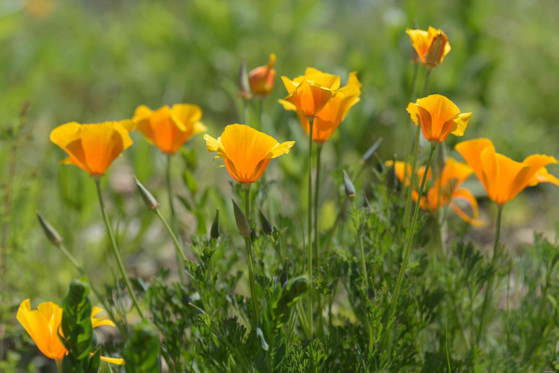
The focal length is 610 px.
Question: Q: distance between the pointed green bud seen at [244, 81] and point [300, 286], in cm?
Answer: 20.5 cm

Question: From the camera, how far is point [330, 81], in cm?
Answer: 32.3 cm

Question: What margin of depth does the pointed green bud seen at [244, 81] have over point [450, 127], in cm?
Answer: 13.3 cm

